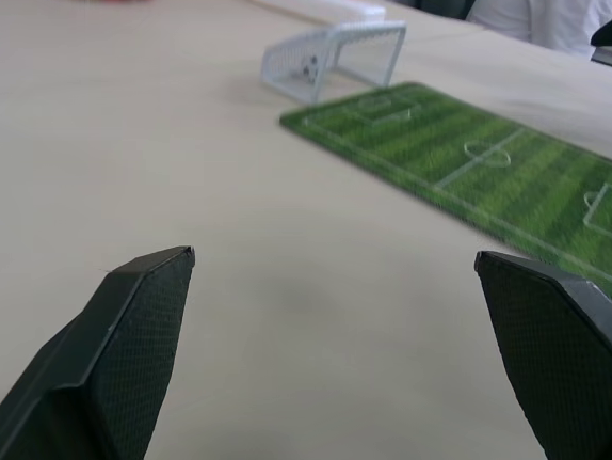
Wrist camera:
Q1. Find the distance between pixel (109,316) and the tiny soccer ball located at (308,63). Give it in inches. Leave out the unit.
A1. 11.6

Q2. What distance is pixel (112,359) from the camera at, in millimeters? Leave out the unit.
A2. 61

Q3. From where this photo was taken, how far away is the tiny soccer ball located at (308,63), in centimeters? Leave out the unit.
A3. 32.2

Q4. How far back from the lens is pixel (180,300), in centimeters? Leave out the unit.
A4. 9.2

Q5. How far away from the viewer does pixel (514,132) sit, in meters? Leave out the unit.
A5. 0.343

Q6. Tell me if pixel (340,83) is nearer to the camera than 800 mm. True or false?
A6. true

